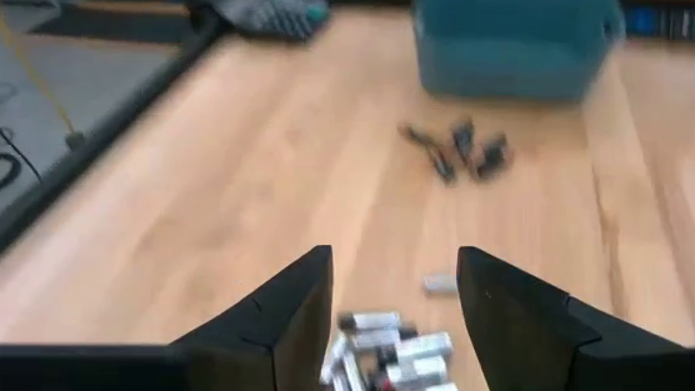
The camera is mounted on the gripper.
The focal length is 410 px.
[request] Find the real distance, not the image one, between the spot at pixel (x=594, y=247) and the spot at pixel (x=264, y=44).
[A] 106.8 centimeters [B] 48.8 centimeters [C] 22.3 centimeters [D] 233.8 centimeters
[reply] [B] 48.8 centimeters
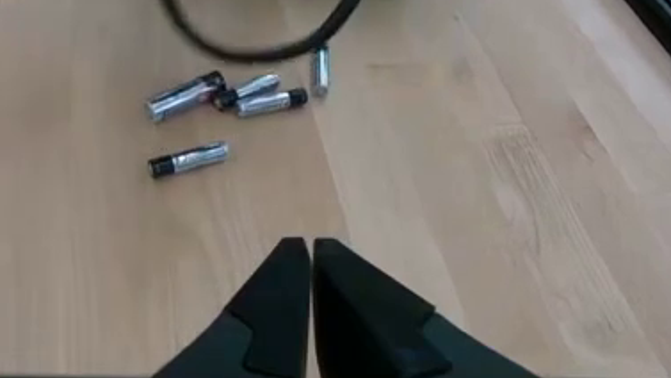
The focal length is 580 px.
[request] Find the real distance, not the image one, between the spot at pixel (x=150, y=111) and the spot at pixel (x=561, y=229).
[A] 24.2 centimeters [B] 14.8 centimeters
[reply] [A] 24.2 centimeters
